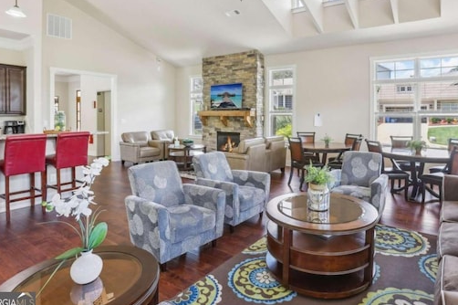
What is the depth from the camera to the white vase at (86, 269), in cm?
146.5
